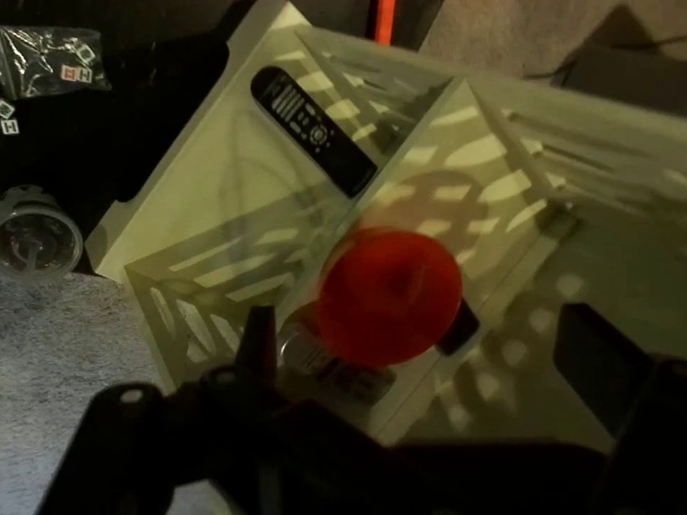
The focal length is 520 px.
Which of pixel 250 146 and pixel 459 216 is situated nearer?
pixel 459 216

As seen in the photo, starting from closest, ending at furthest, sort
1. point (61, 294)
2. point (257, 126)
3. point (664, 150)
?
point (664, 150), point (257, 126), point (61, 294)

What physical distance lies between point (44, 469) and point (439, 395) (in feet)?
4.250

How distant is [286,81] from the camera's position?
63.7 centimetres

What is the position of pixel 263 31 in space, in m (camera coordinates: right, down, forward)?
(-0.097, -0.273, 0.631)

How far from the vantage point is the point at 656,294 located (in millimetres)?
479

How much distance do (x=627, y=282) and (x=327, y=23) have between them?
0.519m

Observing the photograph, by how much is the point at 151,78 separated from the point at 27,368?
0.903m

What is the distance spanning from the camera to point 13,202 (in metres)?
0.546

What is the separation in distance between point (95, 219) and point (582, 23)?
144.1 cm

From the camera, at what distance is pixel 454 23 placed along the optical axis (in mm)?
1318

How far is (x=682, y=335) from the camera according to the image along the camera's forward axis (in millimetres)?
453

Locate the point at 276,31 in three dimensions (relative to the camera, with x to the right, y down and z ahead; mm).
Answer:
(-81, -273, 631)

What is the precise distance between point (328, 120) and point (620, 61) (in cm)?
113.4

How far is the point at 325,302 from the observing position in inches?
16.22

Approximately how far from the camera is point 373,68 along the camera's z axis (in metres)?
0.555

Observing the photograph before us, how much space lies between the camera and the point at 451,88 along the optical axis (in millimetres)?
422

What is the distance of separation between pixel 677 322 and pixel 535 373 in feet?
0.421

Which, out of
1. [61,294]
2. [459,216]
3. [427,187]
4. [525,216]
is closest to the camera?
[427,187]

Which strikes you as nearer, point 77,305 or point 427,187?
point 427,187

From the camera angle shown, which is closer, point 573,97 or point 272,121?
point 573,97

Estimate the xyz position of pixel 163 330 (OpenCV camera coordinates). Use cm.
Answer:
(-20.5, 8.3, 58.9)

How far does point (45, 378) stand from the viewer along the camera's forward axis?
4.121 ft
